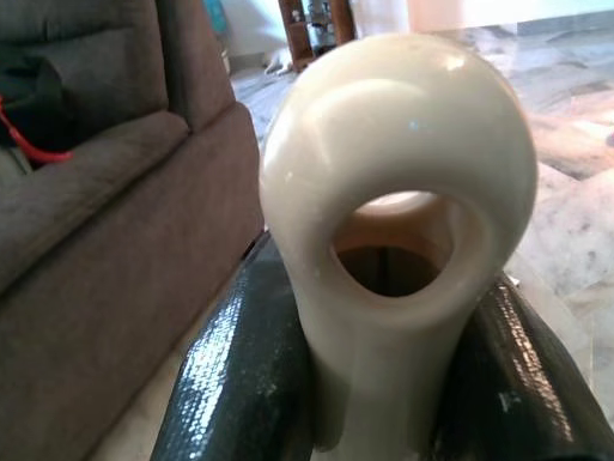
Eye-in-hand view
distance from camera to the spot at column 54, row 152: 36.7 inches
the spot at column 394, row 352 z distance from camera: 2.4 inches
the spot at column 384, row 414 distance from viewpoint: 2.7 inches
